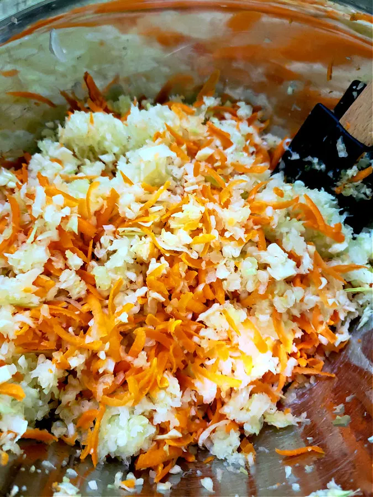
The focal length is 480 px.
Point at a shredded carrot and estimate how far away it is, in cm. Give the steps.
Location: (300, 450)
Edges: (277, 453), (321, 449)
Span in pixels = sqrt((321 - 277)^2 + (453 - 449)^2) = 44 px
True span ≈ 2.7 cm
Depth = focal length * true span / span in pixels = 480 * 2.7 / 44 = 29.5 cm
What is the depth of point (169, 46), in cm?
36.2
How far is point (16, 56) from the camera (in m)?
0.33
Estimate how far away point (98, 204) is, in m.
0.31
